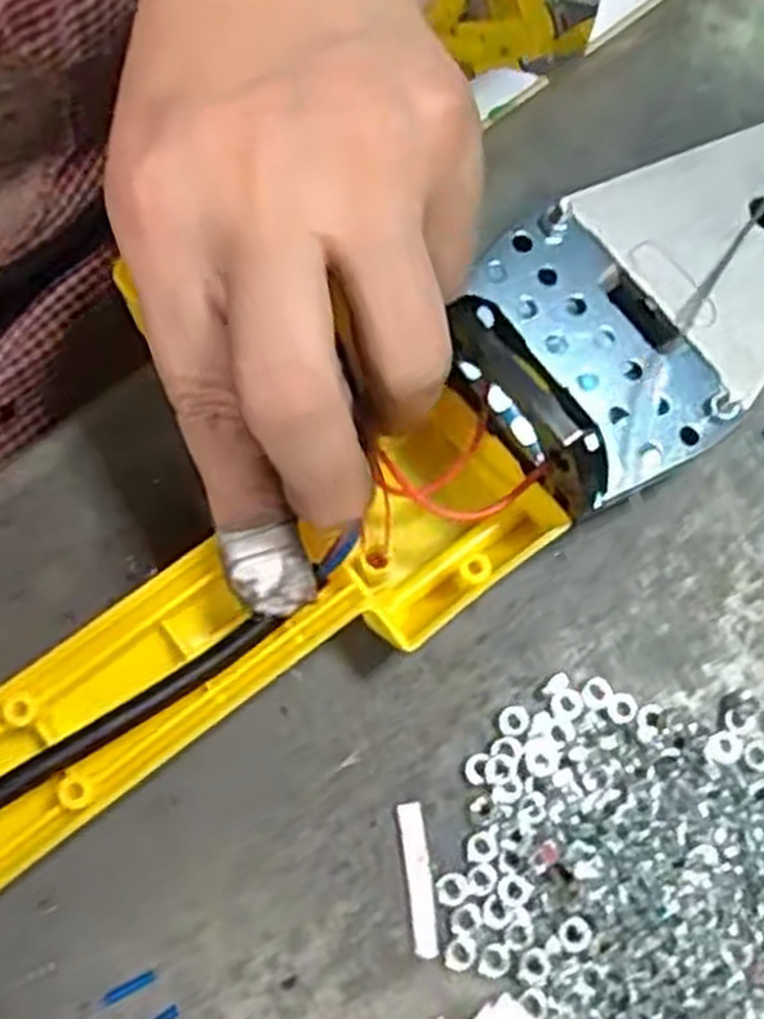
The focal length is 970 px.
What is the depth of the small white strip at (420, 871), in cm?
21.6
